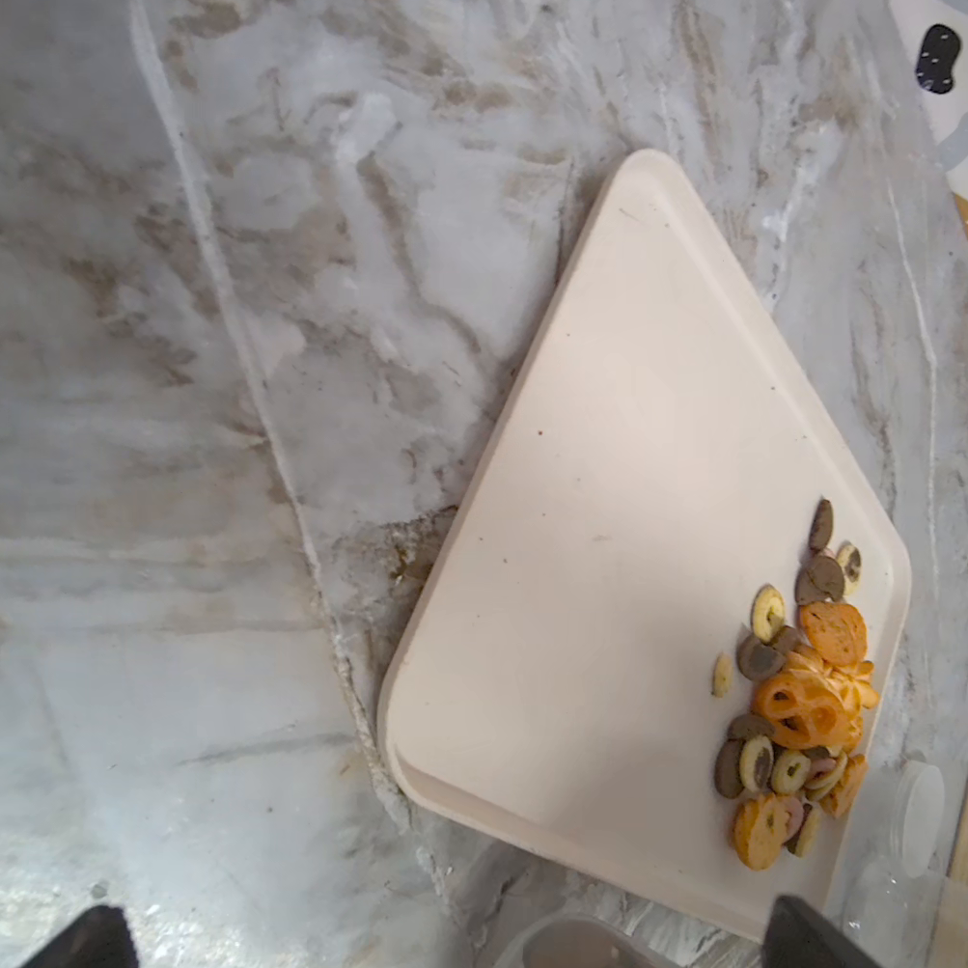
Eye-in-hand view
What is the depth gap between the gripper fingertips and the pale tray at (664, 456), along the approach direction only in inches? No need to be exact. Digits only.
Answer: 9
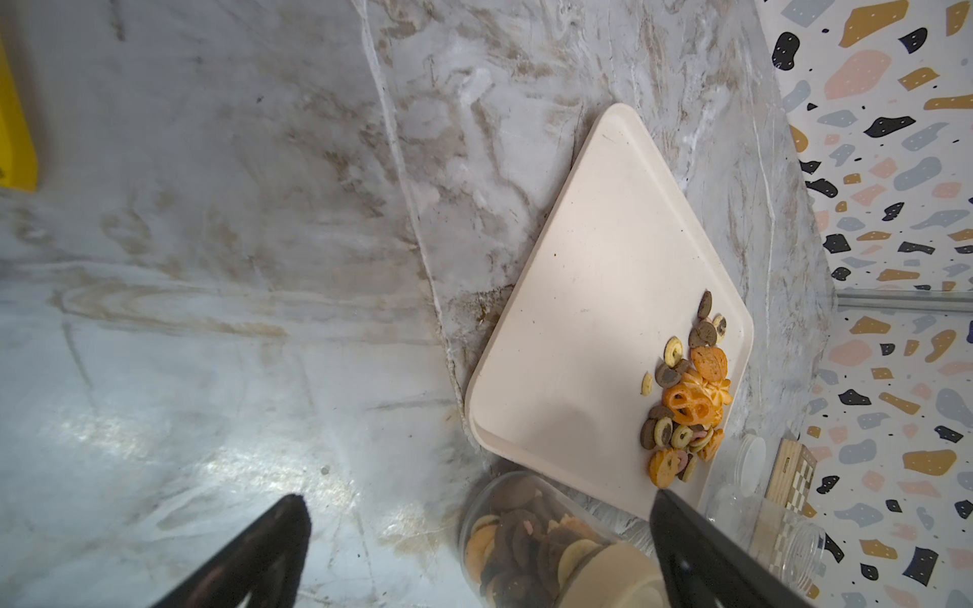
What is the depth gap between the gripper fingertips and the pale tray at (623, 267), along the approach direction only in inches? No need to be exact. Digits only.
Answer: 9
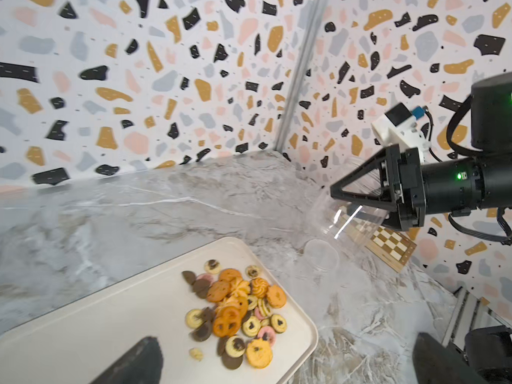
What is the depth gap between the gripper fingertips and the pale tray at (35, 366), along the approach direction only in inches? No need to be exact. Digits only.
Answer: 5
